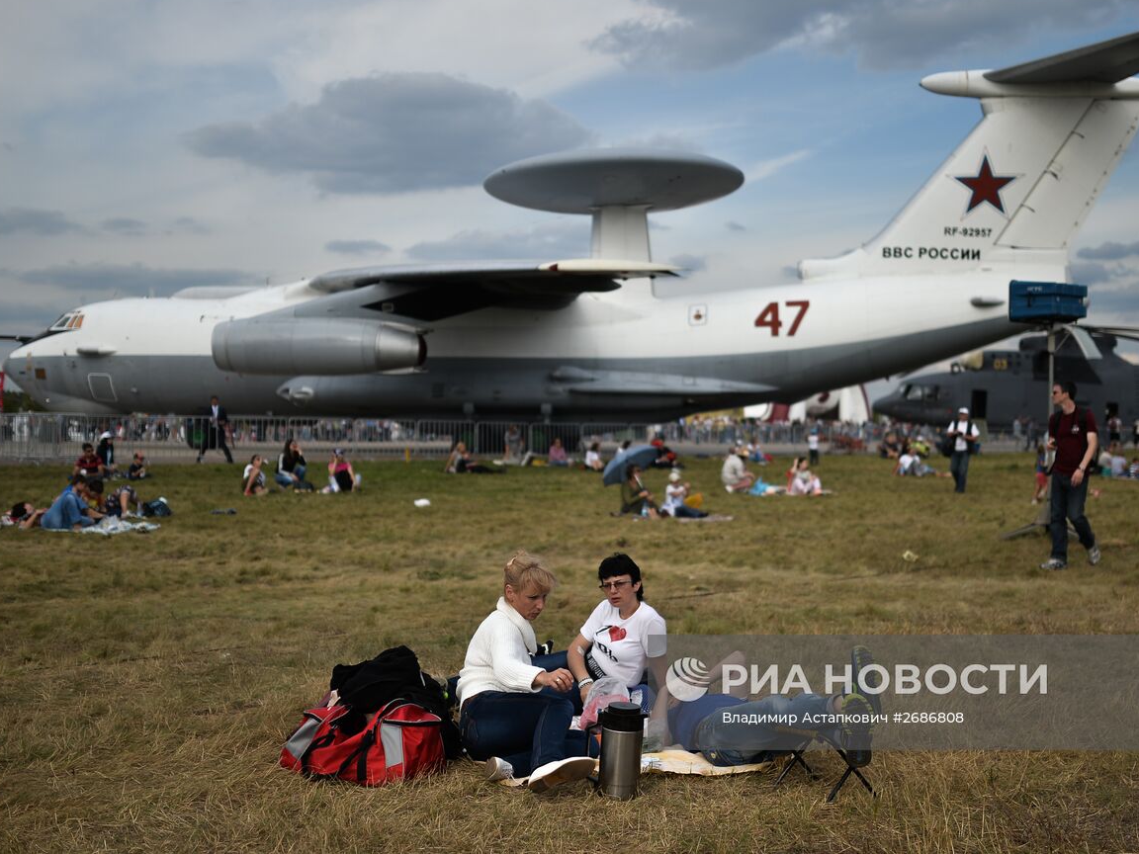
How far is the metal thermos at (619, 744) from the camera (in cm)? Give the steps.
Edges: (622, 702), (621, 800)
Actual size across the line of sight ≈ 38.2 cm
Size in pixels = √((622 − 621)² + (800 − 702)²) = 98 px
Focal length ≈ 1000 px
Distance from the camera = focal length × actual size ÷ size in pixels = 1000 × 38.2 ÷ 98 = 389.8 cm
